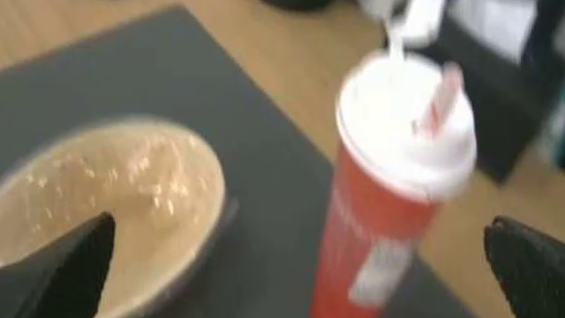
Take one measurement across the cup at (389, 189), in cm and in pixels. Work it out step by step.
Actual size ≈ 7.7 cm
Opposite edges: (333, 183), (454, 197)
Size in pixels = sqrt((454 - 333)^2 + (197 - 183)^2) = 122 px
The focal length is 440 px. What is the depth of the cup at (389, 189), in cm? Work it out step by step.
Distance from the camera = focal length * actual size / size in pixels = 440 * 7.7 / 122 = 27.8 cm
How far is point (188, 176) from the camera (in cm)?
40.3
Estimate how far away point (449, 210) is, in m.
0.512
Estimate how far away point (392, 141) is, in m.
0.252
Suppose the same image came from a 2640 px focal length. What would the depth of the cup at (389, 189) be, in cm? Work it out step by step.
Distance from the camera = focal length * actual size / size in pixels = 2640 * 7.7 / 122 = 166.6 cm
